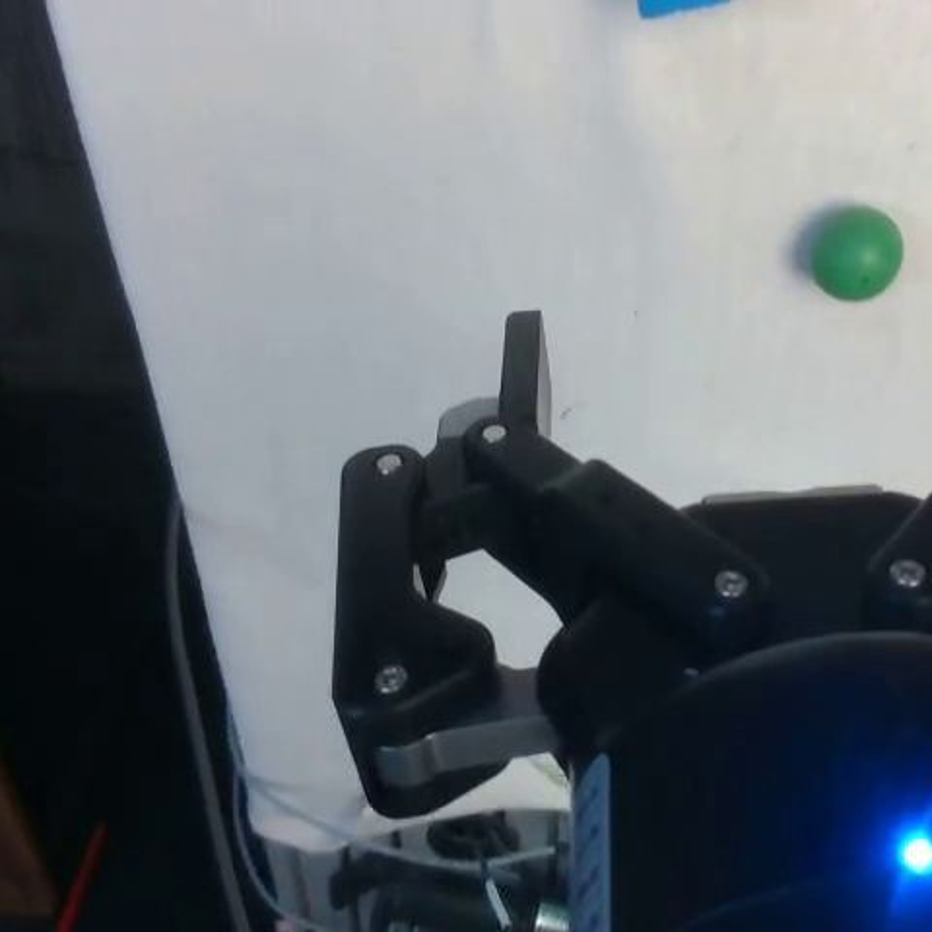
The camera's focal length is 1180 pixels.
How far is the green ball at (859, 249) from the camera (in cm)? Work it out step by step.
Physical size: about 4.3 cm
Edges: (837, 298), (878, 209)
Size in pixels = sqrt((878 - 837)^2 + (298 - 209)^2) = 98 px
Distance = focal length * physical size / size in pixels = 1180 * 4.3 / 98 = 51.8 cm
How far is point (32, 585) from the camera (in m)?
1.309
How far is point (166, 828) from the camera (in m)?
1.124
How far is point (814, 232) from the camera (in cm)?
57.6
